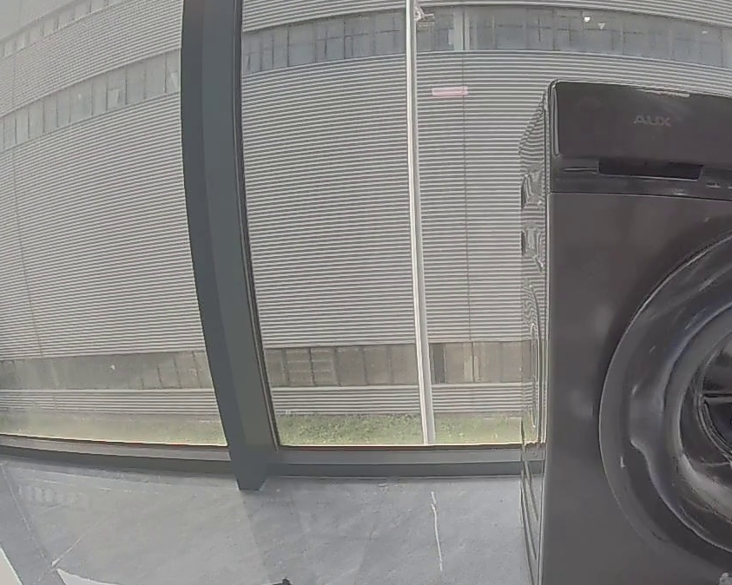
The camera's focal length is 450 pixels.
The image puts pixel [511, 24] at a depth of 101 centimetres.
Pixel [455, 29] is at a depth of 105 centimetres.
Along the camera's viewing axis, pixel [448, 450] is 121 centimetres out.
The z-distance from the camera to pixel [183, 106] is 109 centimetres.
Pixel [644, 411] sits 43 centimetres from the camera.
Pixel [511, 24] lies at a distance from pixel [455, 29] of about 14 centimetres.
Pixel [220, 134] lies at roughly 115 centimetres from the camera.
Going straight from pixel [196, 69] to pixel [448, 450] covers 118 centimetres.
